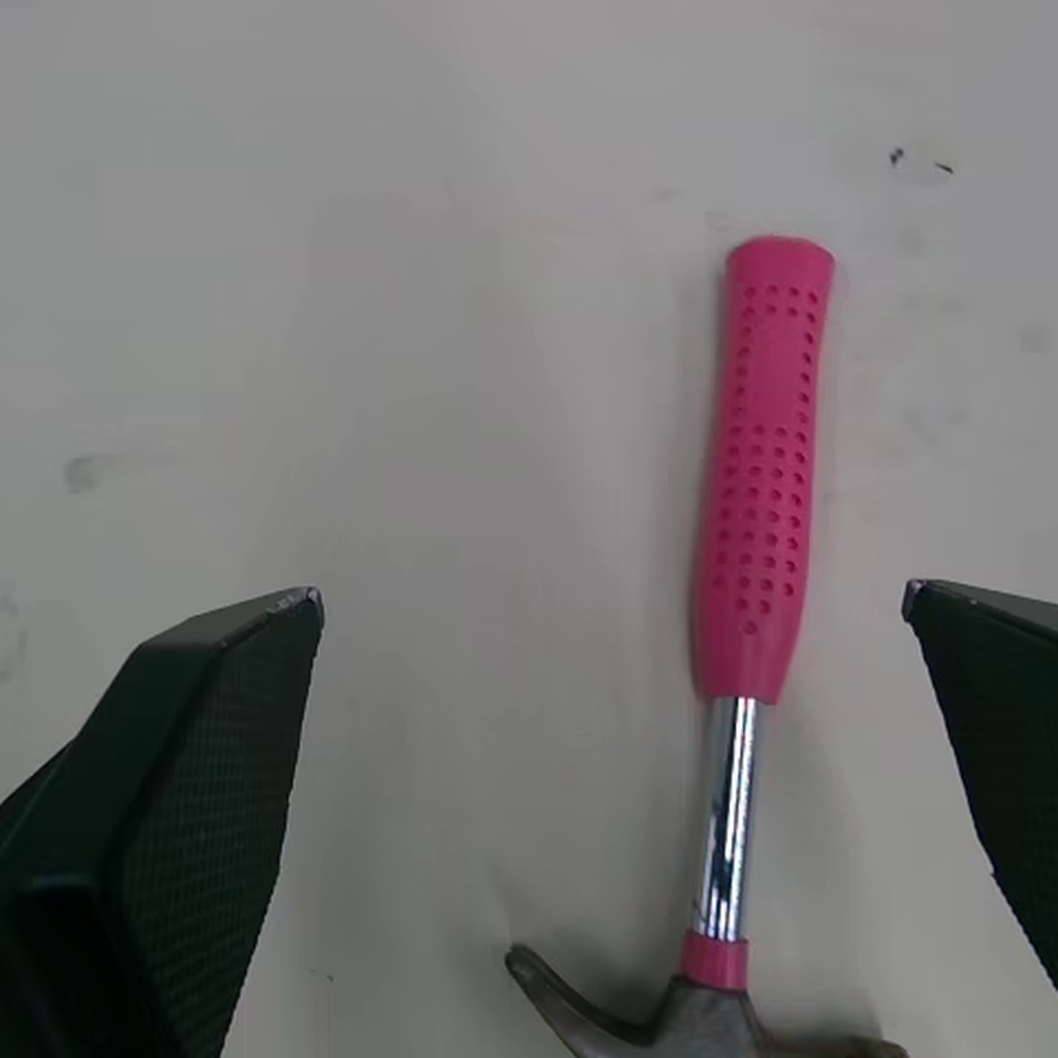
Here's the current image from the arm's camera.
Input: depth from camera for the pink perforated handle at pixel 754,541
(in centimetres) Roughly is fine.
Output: 16
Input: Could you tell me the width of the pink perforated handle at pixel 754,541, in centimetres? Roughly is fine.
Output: 2
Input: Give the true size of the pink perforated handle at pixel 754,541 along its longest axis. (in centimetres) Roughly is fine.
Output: 9
